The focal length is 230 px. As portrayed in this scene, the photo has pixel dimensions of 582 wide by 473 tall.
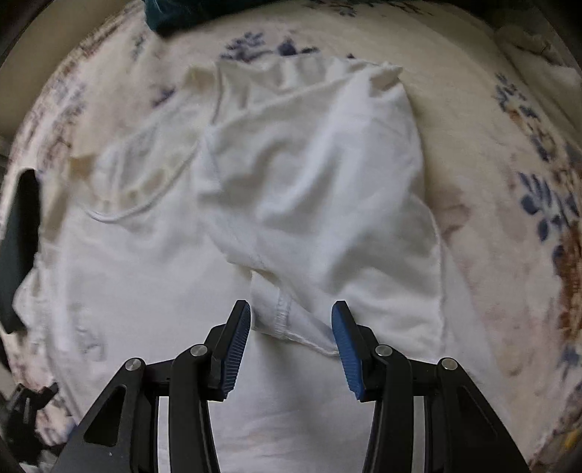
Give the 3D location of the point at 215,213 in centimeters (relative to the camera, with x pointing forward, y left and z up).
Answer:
(12.6, 4.2, 1.3)

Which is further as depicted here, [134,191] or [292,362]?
[134,191]

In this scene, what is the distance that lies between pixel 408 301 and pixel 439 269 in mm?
26

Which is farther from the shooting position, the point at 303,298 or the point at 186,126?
the point at 186,126

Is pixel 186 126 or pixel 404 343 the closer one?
pixel 404 343

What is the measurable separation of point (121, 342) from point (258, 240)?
14.1cm

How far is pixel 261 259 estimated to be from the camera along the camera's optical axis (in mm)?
117

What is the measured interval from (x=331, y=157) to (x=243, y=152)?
0.051 metres

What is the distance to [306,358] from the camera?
115 millimetres

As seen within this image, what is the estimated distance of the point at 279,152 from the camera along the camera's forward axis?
0.130 meters

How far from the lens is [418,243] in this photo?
10.9 centimetres

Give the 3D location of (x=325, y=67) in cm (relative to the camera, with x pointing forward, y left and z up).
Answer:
(14.4, -2.7, 13.1)

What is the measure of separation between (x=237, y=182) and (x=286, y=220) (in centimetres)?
3.6

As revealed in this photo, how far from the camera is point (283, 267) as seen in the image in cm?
11.6

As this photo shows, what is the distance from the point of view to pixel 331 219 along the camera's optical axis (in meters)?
0.117

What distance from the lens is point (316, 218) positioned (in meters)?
0.120

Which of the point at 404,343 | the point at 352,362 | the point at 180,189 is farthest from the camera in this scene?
the point at 180,189

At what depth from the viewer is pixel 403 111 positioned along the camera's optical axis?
0.396 ft

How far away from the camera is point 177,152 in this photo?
15.9 cm

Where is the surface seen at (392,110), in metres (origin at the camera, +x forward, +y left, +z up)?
(0.120, -0.063, 0.079)

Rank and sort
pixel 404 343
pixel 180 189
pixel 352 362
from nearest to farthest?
pixel 352 362, pixel 404 343, pixel 180 189

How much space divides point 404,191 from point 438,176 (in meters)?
0.054

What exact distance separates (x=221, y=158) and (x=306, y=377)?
13.5cm
